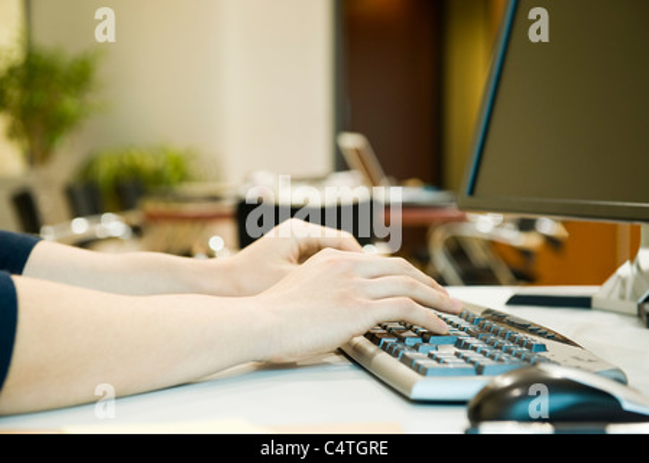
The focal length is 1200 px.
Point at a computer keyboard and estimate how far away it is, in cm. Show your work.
Location: (466, 353)
Endpoints: (350, 356), (622, 371)
Span in pixels = √((622 − 350)² + (371 − 356)²) = 272 px
Actual span ≈ 23.0 cm
Distance from the camera = focal length × actual span ÷ span in pixels = 1200 × 23.0 ÷ 272 = 101.5 cm
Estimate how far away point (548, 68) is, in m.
1.462
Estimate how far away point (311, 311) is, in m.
1.062
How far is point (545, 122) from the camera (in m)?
1.458
